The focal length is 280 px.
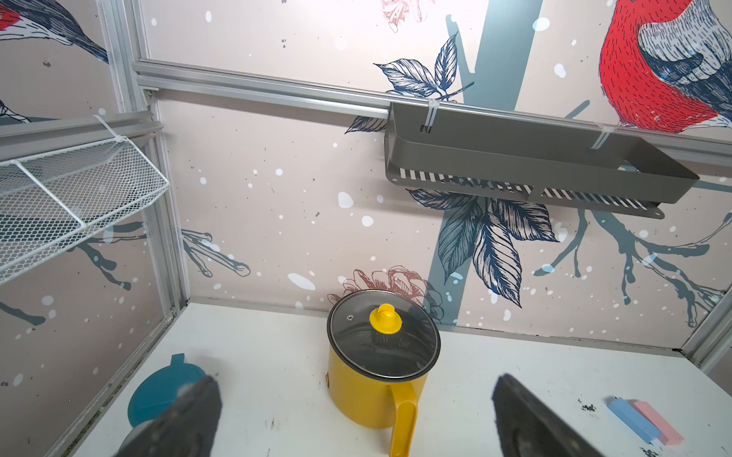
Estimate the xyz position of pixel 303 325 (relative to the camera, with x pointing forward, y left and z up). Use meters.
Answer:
(0.573, 0.130, -0.187)

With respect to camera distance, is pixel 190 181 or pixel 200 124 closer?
pixel 200 124

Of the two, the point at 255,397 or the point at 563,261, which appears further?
the point at 563,261

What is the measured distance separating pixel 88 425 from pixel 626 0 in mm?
1013

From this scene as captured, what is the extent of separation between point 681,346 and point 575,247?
40.7cm

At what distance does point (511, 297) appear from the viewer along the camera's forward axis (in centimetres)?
65.2

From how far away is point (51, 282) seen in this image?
1.160 feet

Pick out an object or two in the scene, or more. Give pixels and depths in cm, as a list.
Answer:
- pink block (659, 423): 49.1 cm
- yellow pot (374, 374): 36.0 cm
- light blue block (632, 419): 49.3 cm

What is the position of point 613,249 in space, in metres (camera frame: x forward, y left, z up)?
(0.610, -0.515, -0.042)

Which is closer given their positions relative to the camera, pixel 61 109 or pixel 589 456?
pixel 589 456

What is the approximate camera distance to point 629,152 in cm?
47.3

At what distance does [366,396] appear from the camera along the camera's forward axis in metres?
0.380

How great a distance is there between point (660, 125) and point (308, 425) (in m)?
0.745

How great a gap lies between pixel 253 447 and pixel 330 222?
0.357 meters

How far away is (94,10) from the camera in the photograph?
0.369m

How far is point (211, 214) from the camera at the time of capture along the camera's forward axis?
21.72 inches

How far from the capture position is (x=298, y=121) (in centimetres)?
49.0

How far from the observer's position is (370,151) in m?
0.516
